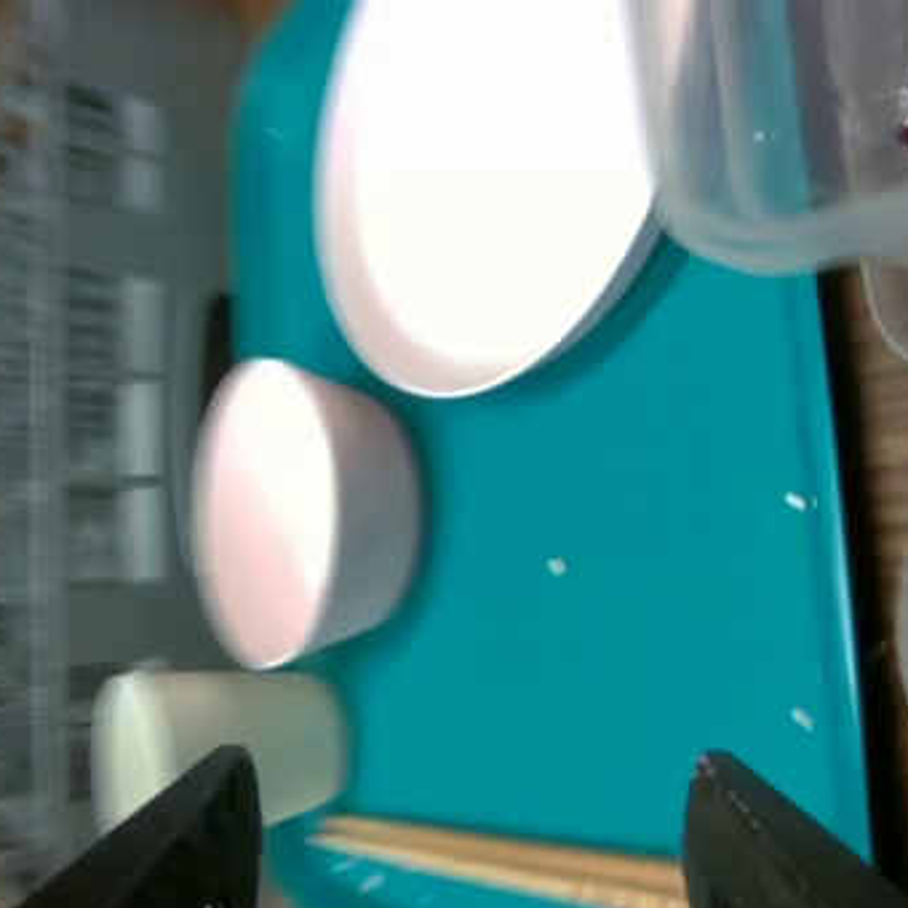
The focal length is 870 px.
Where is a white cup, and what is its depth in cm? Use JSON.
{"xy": [169, 711], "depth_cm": 32.5}
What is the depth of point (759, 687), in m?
0.22
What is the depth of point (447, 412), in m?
0.33
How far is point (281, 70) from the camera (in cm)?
43.2
